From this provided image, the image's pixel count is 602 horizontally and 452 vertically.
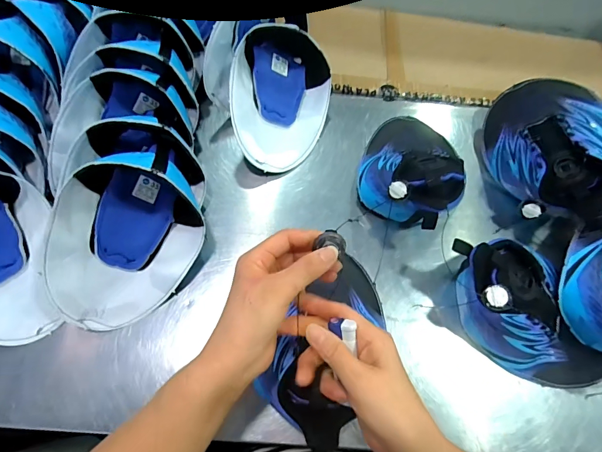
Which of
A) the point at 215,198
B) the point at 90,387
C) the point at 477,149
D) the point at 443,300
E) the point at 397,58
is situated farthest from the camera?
the point at 397,58

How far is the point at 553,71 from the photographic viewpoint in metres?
0.634

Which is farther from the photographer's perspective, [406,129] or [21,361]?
[406,129]

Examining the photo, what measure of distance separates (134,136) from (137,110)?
4.8 centimetres

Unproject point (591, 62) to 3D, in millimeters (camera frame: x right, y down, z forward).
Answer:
(512, -288, 638)

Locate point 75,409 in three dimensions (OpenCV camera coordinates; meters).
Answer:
(-0.239, 0.195, 0.384)

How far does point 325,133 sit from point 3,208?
16.58 inches

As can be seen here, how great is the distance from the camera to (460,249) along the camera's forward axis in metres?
0.408

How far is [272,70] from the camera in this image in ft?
1.773

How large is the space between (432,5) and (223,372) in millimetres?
788

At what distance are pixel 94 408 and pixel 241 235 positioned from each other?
0.819ft

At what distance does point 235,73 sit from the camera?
48.3 cm

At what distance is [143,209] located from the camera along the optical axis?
0.432 metres

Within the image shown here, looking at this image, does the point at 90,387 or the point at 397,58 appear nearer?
the point at 90,387

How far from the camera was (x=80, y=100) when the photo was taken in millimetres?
453

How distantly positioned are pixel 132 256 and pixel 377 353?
0.981 ft

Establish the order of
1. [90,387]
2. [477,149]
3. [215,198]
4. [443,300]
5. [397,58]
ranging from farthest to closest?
[397,58] > [477,149] > [215,198] > [443,300] > [90,387]

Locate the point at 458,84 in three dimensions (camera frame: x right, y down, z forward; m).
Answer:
(0.267, -0.241, 0.613)

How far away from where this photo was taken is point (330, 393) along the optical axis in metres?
0.306

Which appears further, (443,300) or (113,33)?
(113,33)

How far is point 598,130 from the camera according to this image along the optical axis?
17.58 inches

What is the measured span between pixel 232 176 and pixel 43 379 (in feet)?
1.063

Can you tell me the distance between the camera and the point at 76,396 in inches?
15.39
